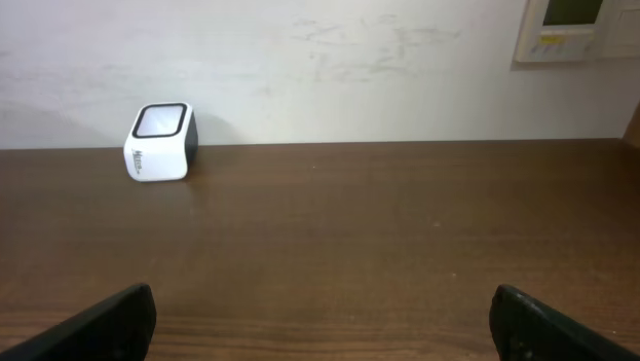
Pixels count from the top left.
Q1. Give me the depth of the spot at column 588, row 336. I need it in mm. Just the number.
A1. 64

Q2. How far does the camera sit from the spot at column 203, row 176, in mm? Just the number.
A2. 525

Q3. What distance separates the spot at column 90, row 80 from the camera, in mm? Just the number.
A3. 578

